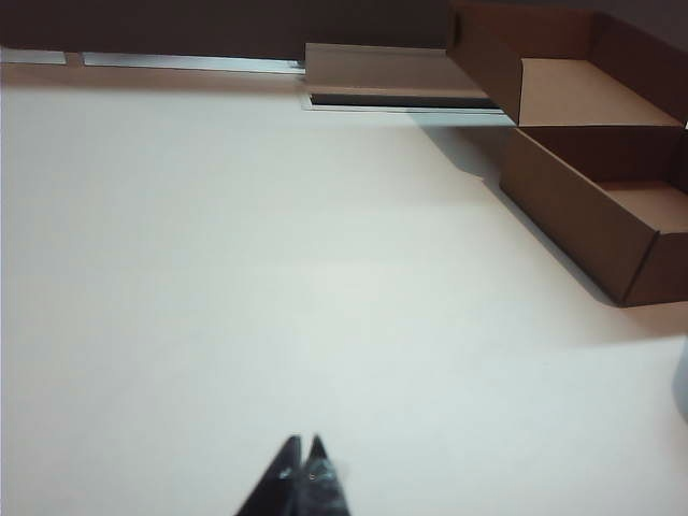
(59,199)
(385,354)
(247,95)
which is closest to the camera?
(385,354)

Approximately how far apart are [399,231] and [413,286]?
7.3 cm

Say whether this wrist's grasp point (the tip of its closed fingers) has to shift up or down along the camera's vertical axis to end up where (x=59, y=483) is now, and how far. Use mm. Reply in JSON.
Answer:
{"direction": "down", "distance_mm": 61}

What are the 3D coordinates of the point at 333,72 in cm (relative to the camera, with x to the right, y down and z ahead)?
(-2.9, -27.5, 72.0)

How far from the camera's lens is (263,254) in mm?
370

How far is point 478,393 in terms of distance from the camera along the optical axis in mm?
276

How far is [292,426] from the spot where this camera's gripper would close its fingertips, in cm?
16.4

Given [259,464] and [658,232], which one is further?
[658,232]

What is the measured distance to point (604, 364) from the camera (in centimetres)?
30.3

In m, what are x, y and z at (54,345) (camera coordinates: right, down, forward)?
(-0.172, 0.050, 0.282)

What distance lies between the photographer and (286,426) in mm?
250

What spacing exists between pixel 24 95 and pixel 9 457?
530mm

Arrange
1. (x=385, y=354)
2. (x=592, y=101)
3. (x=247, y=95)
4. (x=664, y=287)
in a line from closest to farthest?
1. (x=385, y=354)
2. (x=664, y=287)
3. (x=592, y=101)
4. (x=247, y=95)

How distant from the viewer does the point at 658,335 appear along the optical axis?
32.9cm

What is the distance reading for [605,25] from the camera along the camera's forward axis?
602 millimetres

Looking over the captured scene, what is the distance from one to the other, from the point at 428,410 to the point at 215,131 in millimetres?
413

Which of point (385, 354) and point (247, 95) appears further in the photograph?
point (247, 95)

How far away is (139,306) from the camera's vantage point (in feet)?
1.03

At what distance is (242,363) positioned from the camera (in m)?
0.28

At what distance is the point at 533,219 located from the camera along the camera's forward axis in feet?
1.45

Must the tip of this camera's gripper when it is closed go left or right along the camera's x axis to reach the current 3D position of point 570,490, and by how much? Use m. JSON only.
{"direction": "right", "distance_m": 0.112}

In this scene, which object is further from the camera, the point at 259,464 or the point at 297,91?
the point at 297,91

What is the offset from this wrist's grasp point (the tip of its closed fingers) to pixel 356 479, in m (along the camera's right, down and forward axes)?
(0.011, 0.065, 0.134)

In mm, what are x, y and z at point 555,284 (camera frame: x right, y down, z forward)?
(152, 19, 368)

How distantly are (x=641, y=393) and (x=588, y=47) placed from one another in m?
0.51

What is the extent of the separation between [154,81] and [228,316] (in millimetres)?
499

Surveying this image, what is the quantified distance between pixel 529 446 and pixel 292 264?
0.646 ft
